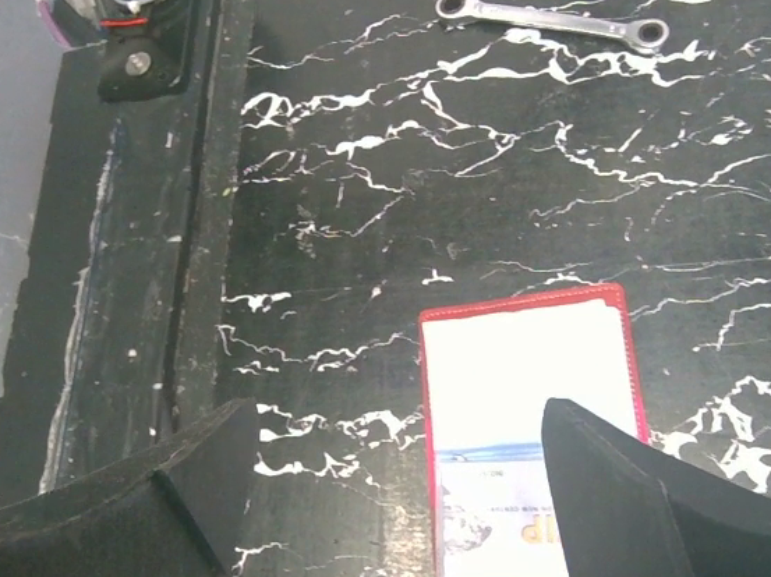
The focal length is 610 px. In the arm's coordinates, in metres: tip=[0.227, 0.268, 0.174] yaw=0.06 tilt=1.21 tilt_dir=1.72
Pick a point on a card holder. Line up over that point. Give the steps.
Card holder: at (515, 354)
Going straight down, the gripper lands at: (476, 471)
Error right in the picture ≈ 0.021 m
Error up in the picture ≈ 0.056 m
Picture right, in the arm's axes = (cos(yaw), sin(yaw)) = (cos(0.06), sin(0.06)) = (0.998, 0.060)
Picture up, in the arm's axes = (-sin(yaw), cos(yaw)) = (-0.060, 0.998)
Move = error right × picture right + error up × picture up = 0.021 × (0.998, 0.060) + 0.056 × (-0.060, 0.998) = (0.018, 0.057) m
Target = tip + move = (0.227, 0.268) + (0.018, 0.057) = (0.245, 0.325) m
Length of the move = √(0.018² + 0.057²) = 0.060 m
Lined up before moving (within 0.02 m)? 0.060 ≥ 0.02, so no
